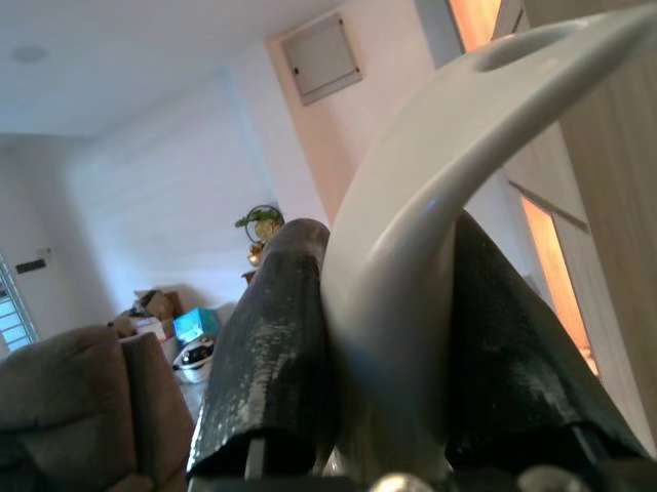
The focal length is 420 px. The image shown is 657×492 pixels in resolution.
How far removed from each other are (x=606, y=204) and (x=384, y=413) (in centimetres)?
88.9

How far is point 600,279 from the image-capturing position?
2.743ft

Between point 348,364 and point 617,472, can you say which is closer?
point 348,364

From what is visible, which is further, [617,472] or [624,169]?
[624,169]

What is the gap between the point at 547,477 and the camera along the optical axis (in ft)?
0.311

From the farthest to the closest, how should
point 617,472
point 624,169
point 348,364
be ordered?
point 624,169, point 617,472, point 348,364

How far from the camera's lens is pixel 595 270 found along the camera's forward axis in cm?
84.1

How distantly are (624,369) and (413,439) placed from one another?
1019mm

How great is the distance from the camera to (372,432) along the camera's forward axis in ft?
0.216

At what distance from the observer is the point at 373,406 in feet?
0.209

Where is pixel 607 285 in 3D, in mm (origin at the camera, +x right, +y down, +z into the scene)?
(537, 88, 799)

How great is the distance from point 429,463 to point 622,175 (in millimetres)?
890

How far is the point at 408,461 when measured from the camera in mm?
69

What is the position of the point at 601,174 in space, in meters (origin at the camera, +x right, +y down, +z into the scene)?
(0.512, -0.123, 0.779)

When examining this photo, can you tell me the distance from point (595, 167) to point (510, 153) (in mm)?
855

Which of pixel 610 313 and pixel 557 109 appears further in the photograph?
pixel 610 313

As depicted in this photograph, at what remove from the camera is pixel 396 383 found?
0.202ft

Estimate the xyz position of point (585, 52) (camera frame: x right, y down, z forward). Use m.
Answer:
(0.044, -0.032, 0.072)

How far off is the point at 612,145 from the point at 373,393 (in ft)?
2.951

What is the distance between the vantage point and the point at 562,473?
3.76 inches

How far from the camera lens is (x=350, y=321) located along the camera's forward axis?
6.1 cm

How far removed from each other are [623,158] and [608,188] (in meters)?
0.058

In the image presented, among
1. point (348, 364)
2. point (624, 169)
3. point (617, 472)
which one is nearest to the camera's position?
point (348, 364)
